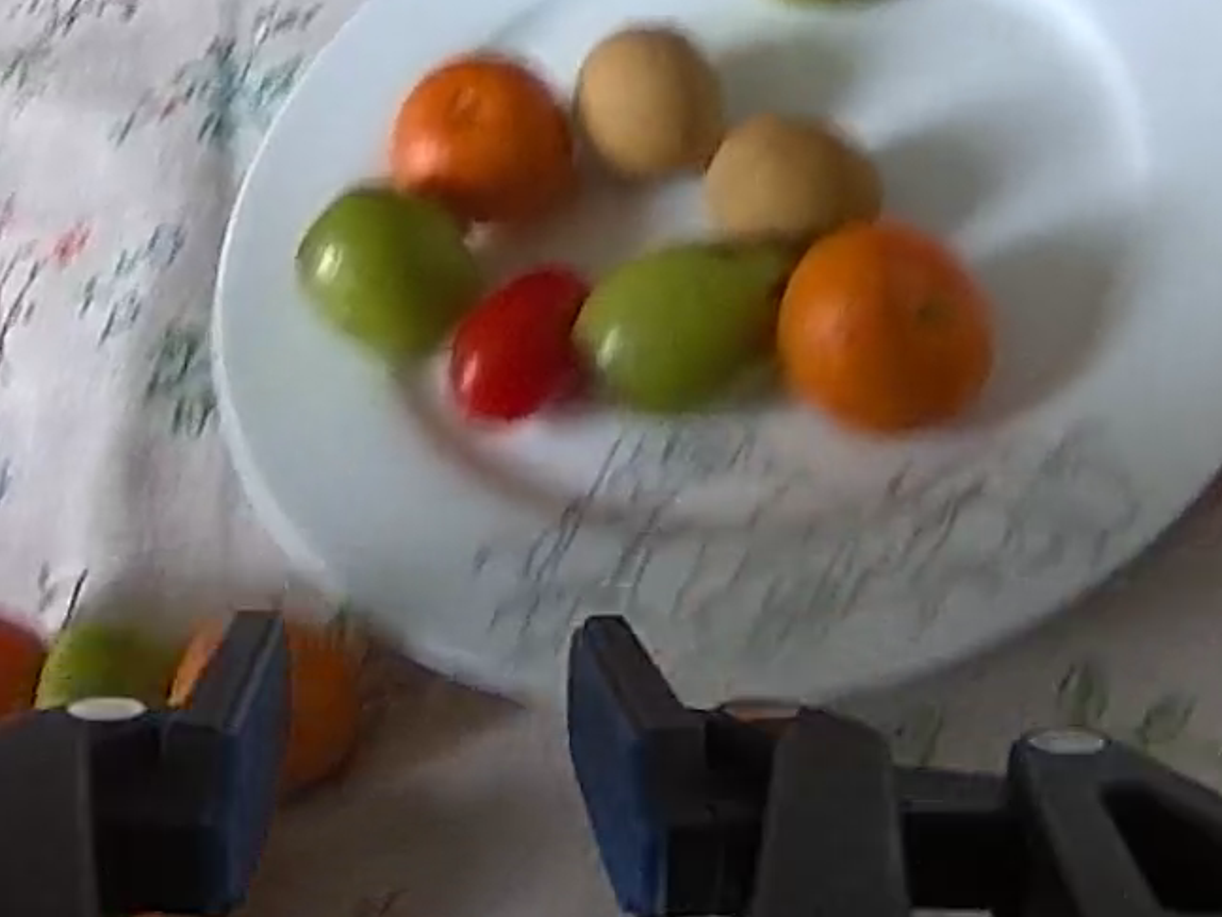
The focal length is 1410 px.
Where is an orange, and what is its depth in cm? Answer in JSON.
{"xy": [889, 348], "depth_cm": 19.1}
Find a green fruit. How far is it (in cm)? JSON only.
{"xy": [387, 263], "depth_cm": 23.9}
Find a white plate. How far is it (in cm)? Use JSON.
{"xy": [1077, 83], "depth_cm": 23.1}
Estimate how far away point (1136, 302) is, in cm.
20.0
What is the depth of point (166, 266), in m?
0.303
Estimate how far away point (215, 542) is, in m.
0.256
